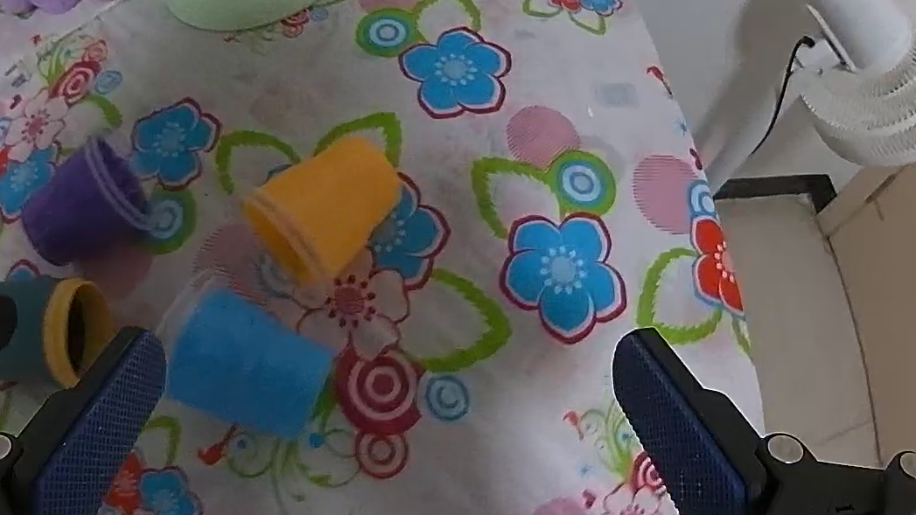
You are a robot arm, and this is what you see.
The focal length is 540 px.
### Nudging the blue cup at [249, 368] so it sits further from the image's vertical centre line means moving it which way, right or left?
left

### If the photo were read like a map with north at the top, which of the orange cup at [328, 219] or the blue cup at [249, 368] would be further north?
the orange cup

